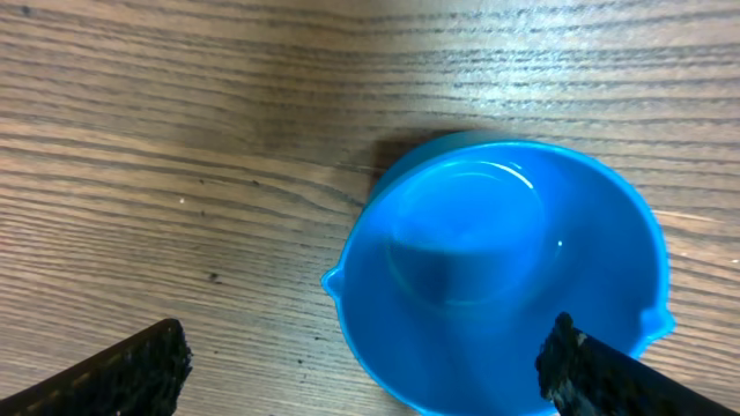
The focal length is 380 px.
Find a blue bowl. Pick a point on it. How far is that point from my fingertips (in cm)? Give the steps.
Where the fingertips would meet: pixel (367, 341), depth ≈ 9.5 cm
Blue bowl: pixel (507, 236), depth ≈ 14.3 cm
Forward = object depth - fingertip depth = 14.3 - 9.5 = 4.8 cm
Right of the fingertips ≈ 5.3 cm
Down from the fingertips ≈ -2.3 cm
Distance = √(forward² + right² + down²) = √(4.8² + 5.3² + (-2.3)²) = 7.5 cm
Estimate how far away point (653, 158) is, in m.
0.132
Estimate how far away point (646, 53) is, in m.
0.121
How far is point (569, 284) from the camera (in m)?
0.131
